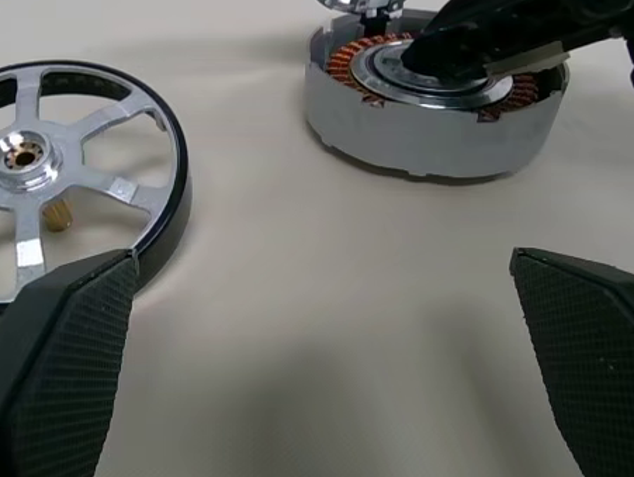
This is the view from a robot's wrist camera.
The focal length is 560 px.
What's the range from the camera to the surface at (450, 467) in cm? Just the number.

11.8

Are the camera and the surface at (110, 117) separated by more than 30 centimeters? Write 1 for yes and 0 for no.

0

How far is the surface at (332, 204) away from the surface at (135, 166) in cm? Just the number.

6.8

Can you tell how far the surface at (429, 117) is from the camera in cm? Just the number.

17.4

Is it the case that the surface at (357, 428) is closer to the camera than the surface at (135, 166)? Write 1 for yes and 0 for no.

1

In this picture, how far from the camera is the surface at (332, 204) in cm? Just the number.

18.2

